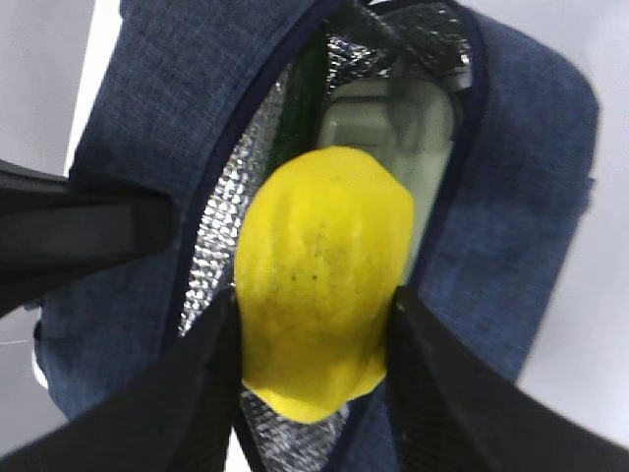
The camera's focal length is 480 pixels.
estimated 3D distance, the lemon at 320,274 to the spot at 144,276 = 10.2 cm.
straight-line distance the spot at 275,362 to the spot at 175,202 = 8.9 cm.
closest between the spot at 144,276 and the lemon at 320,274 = The lemon at 320,274.
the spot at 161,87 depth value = 16.6 cm.
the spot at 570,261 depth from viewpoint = 25.5 cm.
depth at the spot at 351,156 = 11.6 cm.
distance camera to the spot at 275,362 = 10.8 cm.
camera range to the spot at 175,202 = 17.6 cm.
